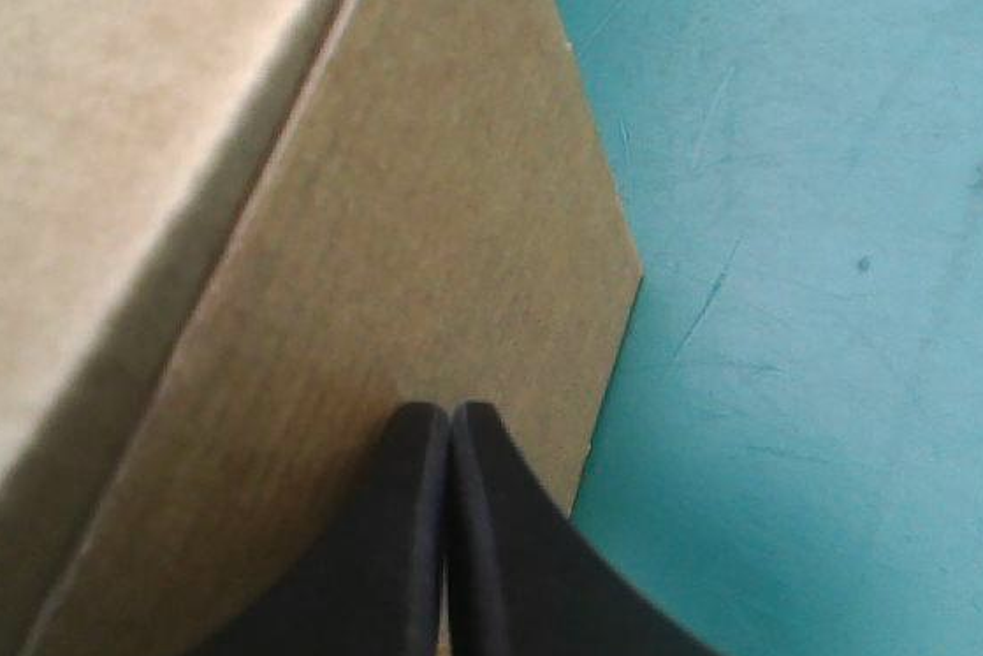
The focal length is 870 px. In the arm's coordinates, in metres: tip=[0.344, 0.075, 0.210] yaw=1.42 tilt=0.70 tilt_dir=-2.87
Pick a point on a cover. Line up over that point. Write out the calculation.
Cover: pixel (71, 85)
Where the gripper would land: (588, 473)
Gap right in the picture ≈ -0.020 m
Gap up in the picture ≈ 0.034 m
Picture right, in the arm's axes = (cos(yaw), sin(yaw)) = (cos(1.42), sin(1.42)) = (0.150, 0.989)
Picture up, in the arm's axes = (-sin(yaw), cos(yaw)) = (-0.989, 0.150)
Move = gap right · picture right + gap up · picture up = -0.020 · (0.150, 0.989) + 0.034 · (-0.989, 0.150) = (-0.037, -0.015) m
New position = tip + move = (0.344, 0.075) + (-0.037, -0.015) = (0.307, 0.060) m
Distance to move = √((-0.037)² + (-0.015)²) = 0.040 m
Lined up before moving (within 0.02 m)? 0.040 ≥ 0.02, so no
